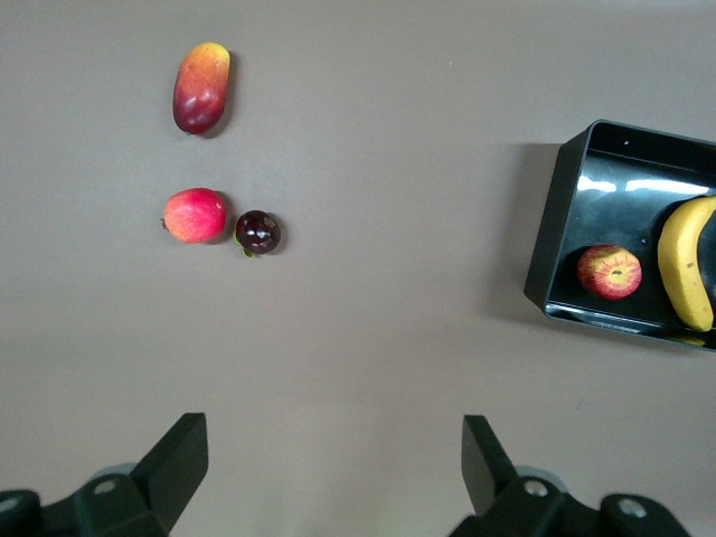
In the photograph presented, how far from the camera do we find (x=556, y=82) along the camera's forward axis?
58.9cm

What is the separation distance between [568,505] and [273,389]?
60.1 centimetres

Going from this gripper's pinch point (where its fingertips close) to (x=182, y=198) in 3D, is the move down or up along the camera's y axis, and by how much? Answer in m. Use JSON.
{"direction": "up", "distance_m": 0.159}

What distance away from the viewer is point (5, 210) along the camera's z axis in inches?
25.02

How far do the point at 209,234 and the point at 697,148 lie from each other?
0.620 meters

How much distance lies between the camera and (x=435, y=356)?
644 mm

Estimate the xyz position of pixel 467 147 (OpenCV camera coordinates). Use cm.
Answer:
(14.7, -17.6, 60.4)

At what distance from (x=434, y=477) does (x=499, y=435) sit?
120mm

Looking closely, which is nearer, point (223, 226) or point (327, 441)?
point (223, 226)

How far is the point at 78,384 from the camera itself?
26.36 inches

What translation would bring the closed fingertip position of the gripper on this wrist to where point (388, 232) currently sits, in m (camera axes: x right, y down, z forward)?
(0.049, -0.121, 0.458)

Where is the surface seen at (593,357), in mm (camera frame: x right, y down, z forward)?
(343, 124, 636)

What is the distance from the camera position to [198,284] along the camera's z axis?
0.642 meters

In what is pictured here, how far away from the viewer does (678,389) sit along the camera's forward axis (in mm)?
638

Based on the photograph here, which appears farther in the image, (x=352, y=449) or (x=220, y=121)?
(x=352, y=449)

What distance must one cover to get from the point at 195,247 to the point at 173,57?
26.7 cm

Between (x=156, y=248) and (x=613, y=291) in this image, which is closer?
(x=613, y=291)

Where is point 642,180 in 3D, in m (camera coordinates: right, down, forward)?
(0.394, -0.130, 0.603)

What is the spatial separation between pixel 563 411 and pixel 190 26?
773mm

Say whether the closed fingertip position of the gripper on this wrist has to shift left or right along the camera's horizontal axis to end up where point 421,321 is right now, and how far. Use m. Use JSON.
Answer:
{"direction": "right", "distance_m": 0.098}

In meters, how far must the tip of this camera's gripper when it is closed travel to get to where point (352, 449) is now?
0.547

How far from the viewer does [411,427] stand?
2.169 ft

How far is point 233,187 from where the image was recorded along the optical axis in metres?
0.621

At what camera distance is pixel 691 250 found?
57.4 cm

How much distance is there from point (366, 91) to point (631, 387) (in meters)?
0.580
